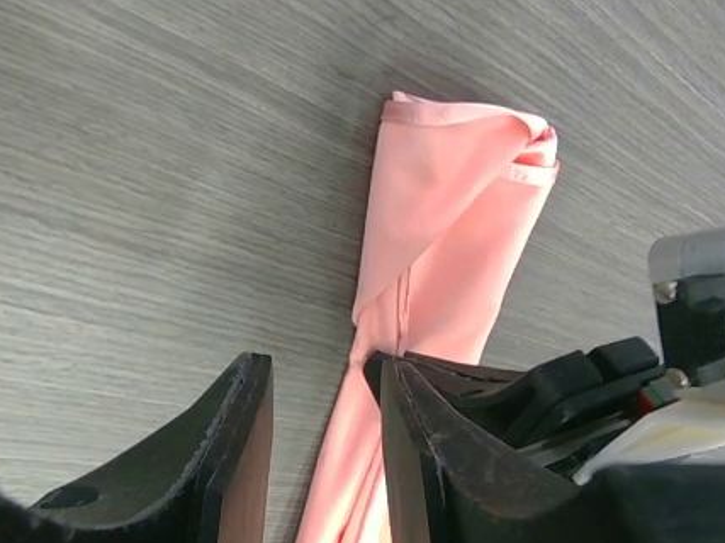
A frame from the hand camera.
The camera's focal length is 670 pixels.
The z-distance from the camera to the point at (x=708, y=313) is 16 cm.
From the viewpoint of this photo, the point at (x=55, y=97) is 20 cm away.
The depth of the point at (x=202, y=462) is 8 cm.
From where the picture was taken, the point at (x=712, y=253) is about 15 cm away.
